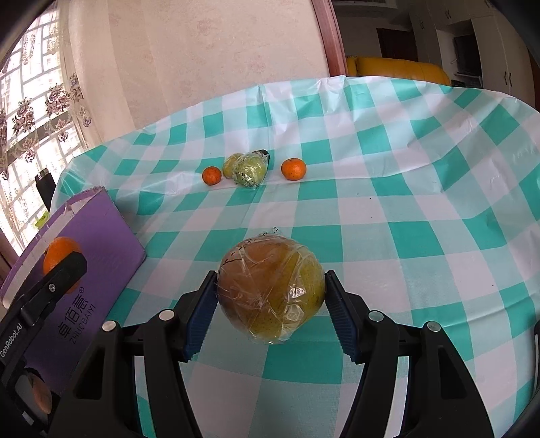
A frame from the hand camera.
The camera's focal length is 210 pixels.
- Hey, quick one: is the plastic-wrapped green fruit @ column 250, row 167 or the orange @ column 293, row 167 the smaller object in real life? Format: JSON
- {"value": "orange"}
- Tell me whether the plastic-wrapped green fruit @ column 250, row 167 has to head closer to the camera or farther from the camera to reach the yellowish fruit @ column 270, row 280. Format: JSON
- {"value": "closer"}
- Compared with the orange @ column 293, row 167, is the yellowish fruit @ column 270, row 280 farther from the camera or closer to it? Format: JSON
- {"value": "closer"}
- quick one: in the image, would the plastic-wrapped green fruit @ column 250, row 167 go down or up to get to the yellowish fruit @ column 270, row 280? Format: JSON
- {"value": "down"}
